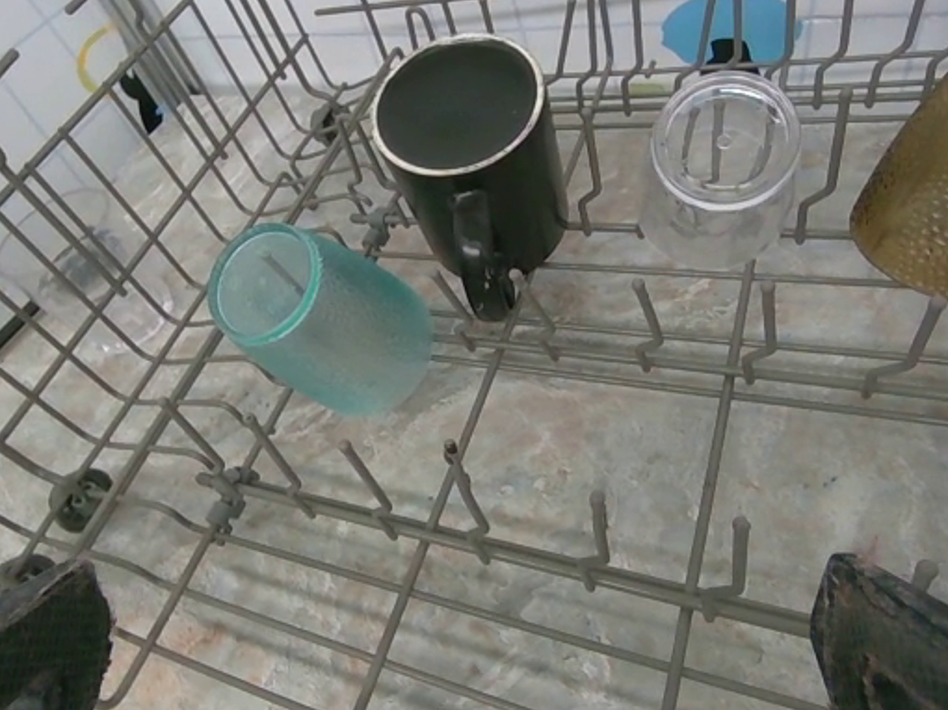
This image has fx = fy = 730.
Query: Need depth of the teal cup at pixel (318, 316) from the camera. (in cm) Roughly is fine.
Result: Roughly 30 cm
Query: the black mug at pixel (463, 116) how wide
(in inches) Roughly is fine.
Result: Roughly 3 in
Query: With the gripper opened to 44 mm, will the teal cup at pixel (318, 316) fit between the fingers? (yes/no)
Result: No
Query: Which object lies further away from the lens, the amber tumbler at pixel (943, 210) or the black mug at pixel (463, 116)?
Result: The black mug
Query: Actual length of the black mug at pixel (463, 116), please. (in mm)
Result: Roughly 119 mm
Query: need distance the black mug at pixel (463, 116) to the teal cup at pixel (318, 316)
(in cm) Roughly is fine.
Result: Roughly 11 cm
